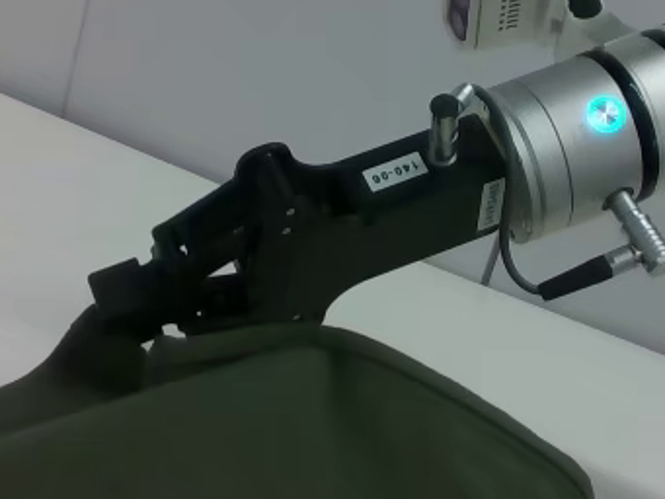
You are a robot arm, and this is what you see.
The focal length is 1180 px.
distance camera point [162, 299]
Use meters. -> 0.467 meters
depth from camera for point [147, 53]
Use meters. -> 0.942 meters
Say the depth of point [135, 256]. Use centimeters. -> 69.4 centimeters
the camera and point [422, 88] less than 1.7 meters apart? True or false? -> true
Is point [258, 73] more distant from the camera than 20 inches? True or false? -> true
